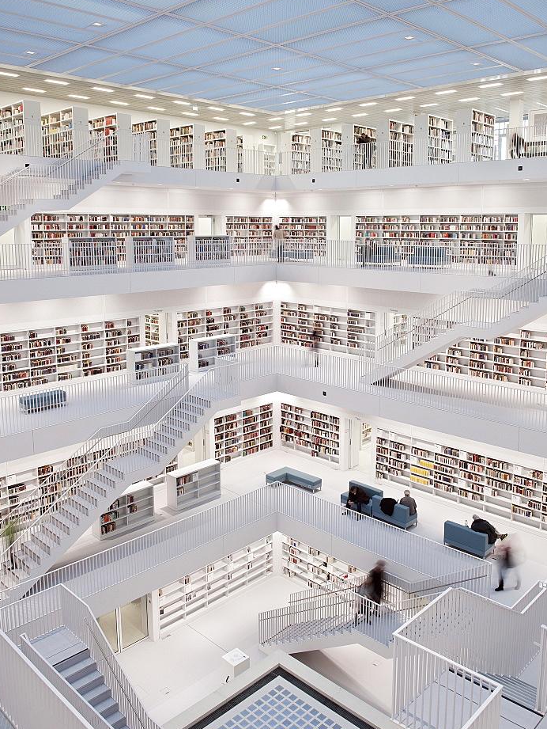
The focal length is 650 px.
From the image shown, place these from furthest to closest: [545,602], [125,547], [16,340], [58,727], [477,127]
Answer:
[477,127]
[16,340]
[125,547]
[545,602]
[58,727]

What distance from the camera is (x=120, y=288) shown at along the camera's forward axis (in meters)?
14.3

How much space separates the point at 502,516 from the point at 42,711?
11542 millimetres

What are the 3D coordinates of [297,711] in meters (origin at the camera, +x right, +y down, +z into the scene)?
(0.41, 5.87, 10.92)

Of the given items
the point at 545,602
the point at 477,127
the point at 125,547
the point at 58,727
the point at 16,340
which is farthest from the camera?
the point at 477,127

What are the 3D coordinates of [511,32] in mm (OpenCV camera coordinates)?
(4177, -5816, 11421)

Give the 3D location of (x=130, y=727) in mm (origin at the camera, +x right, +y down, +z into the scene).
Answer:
(-1847, 4662, 8302)

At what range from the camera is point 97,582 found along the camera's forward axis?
443 inches

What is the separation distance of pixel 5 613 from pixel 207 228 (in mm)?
12188

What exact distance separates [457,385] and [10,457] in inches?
380

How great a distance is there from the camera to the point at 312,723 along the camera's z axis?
35.0ft

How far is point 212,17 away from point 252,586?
38.3 ft

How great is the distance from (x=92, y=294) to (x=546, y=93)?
472 inches

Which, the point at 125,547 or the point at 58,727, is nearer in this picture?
the point at 58,727

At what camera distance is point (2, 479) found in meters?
13.4

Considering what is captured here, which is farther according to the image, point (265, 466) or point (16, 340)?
point (265, 466)

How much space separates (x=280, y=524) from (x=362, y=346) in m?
6.04

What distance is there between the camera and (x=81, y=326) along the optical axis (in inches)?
605

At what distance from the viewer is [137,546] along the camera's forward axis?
39.7 ft

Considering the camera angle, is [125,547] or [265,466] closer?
[125,547]

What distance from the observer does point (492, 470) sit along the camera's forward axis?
47.7 feet

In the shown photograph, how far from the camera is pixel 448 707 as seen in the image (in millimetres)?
6710

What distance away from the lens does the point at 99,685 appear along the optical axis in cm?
845
